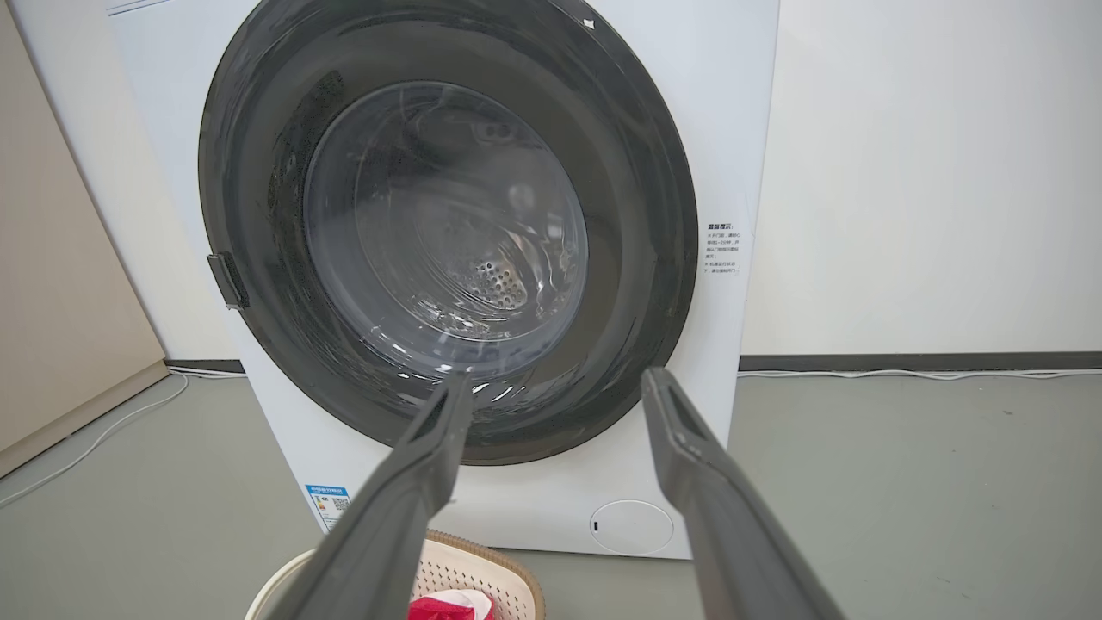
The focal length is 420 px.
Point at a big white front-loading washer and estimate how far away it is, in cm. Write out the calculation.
Location: (465, 166)
Edge pixels: (210, 279), (747, 279)
Apparent size = 747 - 210 = 537 px
Real size ≈ 54.4 cm
Distance from the camera = focal length × real size / apparent size = 420 × 54.4 / 537 = 42.5 cm
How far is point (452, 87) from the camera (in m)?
0.343
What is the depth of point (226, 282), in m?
0.439
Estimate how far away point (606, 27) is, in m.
0.296
